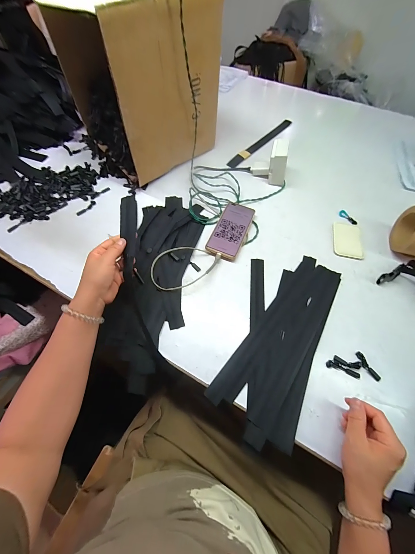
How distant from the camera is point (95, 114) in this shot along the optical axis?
0.63m

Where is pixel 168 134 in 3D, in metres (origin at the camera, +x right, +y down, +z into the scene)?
(-0.101, -0.366, 0.589)

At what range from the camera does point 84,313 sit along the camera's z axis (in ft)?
1.13

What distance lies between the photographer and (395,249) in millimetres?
518

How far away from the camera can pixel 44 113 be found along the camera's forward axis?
2.258 ft

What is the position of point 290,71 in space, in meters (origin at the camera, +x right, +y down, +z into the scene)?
(0.537, -1.329, 1.486)

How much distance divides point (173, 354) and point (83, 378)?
0.487ft

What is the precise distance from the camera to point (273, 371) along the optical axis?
0.41m

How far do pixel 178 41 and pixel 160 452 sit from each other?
812 mm

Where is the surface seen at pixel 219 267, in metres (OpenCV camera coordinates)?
(0.028, -0.022, 0.522)

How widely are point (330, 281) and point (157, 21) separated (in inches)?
24.04

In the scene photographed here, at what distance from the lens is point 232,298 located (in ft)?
1.61

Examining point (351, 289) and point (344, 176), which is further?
point (344, 176)

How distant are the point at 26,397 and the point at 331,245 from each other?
631 mm

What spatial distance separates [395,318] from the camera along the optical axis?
0.47 metres

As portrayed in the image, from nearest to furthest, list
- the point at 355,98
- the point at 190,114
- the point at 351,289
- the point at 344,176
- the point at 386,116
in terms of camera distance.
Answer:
1. the point at 351,289
2. the point at 190,114
3. the point at 344,176
4. the point at 386,116
5. the point at 355,98

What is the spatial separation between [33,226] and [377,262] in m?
0.83

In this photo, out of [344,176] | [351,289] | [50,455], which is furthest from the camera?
[344,176]

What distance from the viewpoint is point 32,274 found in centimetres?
50.5

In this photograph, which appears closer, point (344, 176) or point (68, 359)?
point (68, 359)

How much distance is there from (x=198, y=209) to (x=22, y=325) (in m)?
0.55

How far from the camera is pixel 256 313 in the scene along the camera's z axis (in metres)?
0.47

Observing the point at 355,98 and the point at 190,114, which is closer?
the point at 190,114
